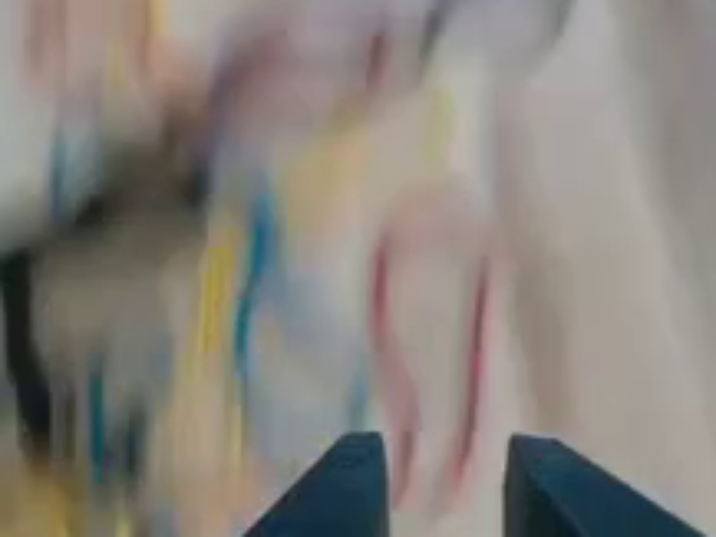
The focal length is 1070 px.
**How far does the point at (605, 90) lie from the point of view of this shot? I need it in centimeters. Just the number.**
29.7

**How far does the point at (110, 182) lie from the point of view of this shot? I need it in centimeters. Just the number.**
33.3

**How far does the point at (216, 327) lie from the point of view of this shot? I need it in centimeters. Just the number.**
30.0

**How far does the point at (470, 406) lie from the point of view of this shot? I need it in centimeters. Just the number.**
26.9

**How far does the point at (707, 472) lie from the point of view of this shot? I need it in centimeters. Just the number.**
24.6

